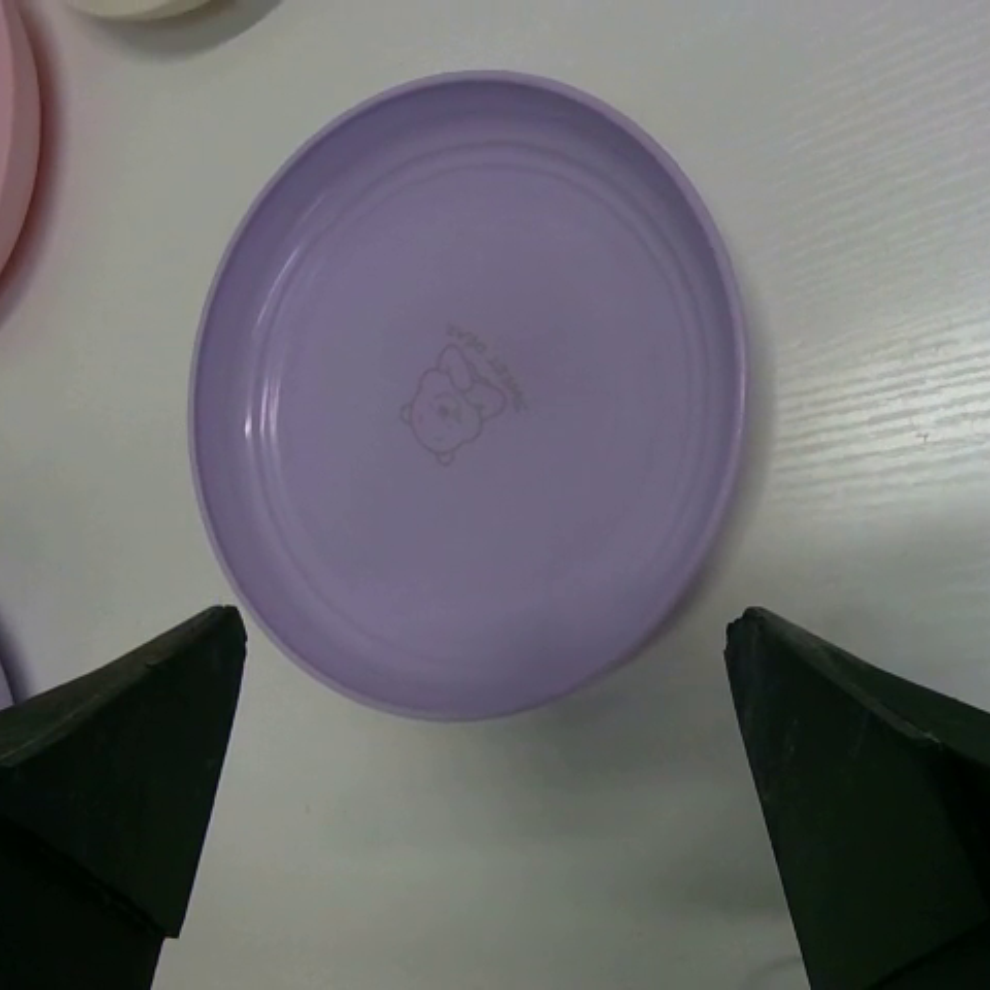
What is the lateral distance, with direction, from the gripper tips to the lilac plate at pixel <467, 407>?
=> Left by 0.6 cm.
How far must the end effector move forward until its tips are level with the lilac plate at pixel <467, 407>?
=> 11.9 cm.
